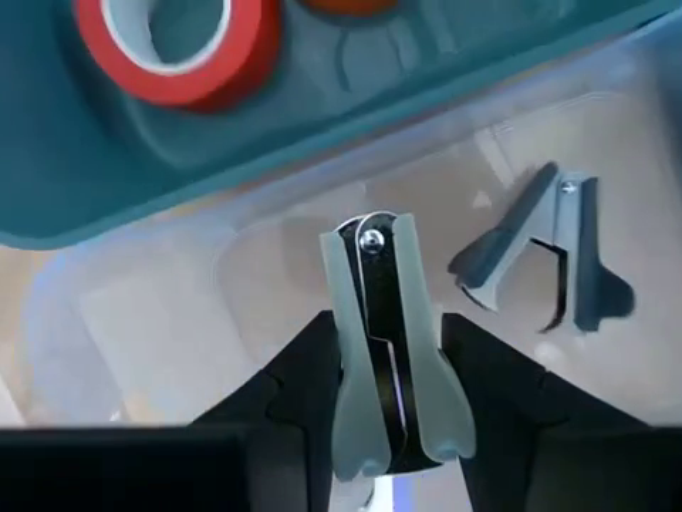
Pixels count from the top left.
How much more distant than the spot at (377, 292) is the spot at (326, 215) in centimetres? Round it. 8 cm.
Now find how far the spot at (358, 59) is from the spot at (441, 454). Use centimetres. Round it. 13 cm.
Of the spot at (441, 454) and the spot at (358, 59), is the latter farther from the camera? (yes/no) Yes.
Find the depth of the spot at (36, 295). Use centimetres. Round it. 20 cm.
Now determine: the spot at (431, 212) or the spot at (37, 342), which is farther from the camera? The spot at (37, 342).
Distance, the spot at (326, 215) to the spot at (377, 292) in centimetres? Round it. 8 cm.
